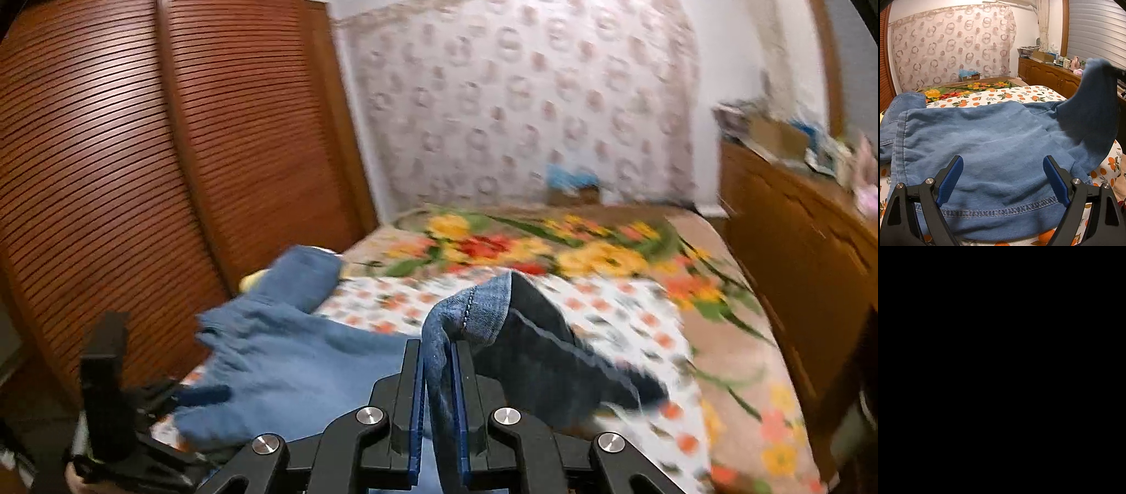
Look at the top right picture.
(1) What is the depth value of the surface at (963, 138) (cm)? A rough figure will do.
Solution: 20 centimeters
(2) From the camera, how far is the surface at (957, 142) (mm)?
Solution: 184 millimeters
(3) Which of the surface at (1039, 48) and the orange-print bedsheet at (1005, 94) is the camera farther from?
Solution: the surface at (1039, 48)
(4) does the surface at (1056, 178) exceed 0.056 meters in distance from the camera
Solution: yep
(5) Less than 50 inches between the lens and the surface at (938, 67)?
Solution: nope
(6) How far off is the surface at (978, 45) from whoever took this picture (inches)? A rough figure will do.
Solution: 64 inches
